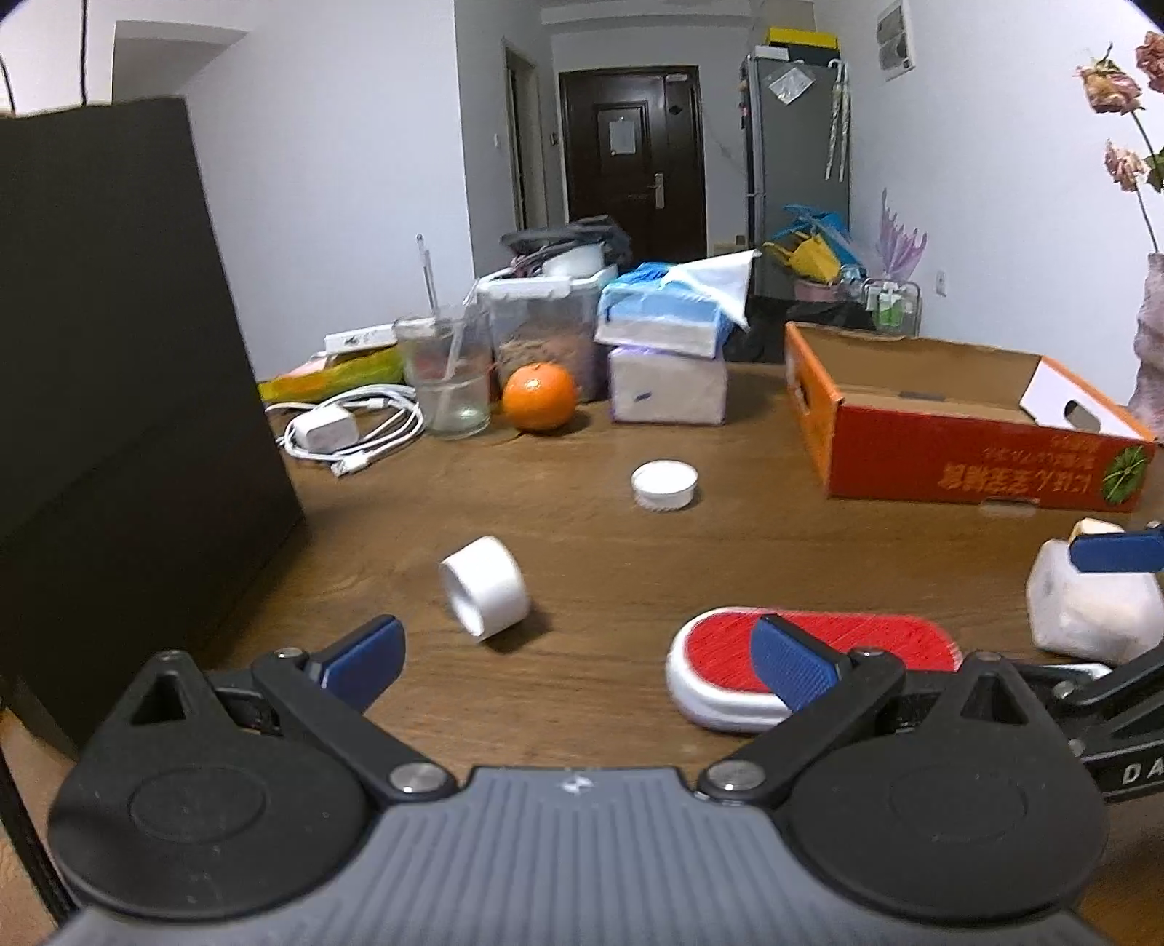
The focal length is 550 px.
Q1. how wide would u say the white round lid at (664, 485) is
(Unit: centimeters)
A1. 4.4 centimeters.

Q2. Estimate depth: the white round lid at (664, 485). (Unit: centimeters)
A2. 35.0 centimeters.

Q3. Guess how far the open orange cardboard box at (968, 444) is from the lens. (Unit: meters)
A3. 0.299 meters.

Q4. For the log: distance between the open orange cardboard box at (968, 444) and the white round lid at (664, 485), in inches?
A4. 8.5 inches.

